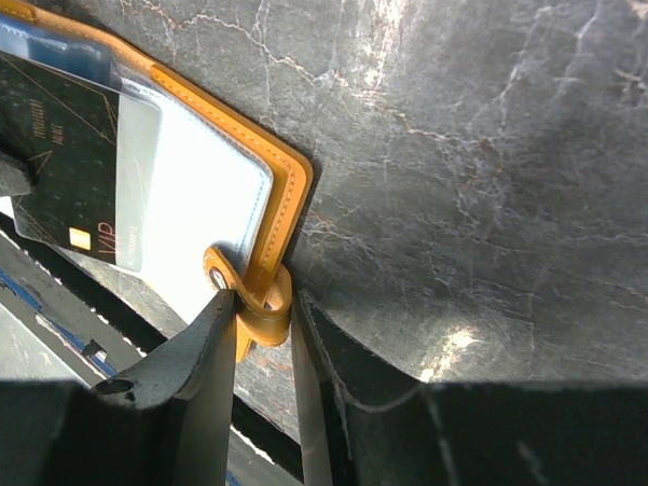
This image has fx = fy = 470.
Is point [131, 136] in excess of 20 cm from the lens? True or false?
false
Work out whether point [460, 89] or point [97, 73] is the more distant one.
point [97, 73]
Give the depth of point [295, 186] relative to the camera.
12.3 cm
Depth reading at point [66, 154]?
15.0 cm
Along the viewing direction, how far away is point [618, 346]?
10.5 cm
